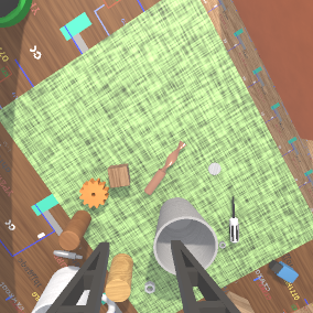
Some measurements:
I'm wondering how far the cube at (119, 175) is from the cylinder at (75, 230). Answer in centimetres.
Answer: 9.5 centimeters.
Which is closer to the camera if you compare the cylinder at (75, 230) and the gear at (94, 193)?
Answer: The cylinder.
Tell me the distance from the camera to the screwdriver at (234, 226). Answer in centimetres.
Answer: 44.4 centimeters.
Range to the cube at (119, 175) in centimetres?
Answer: 41.2 centimeters.
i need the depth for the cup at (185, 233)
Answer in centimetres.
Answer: 43.6 centimeters.
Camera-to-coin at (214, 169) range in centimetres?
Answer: 44.0 centimeters.
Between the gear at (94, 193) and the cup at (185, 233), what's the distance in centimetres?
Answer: 14.9 centimeters.
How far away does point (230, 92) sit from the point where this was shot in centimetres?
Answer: 42.5 centimeters.
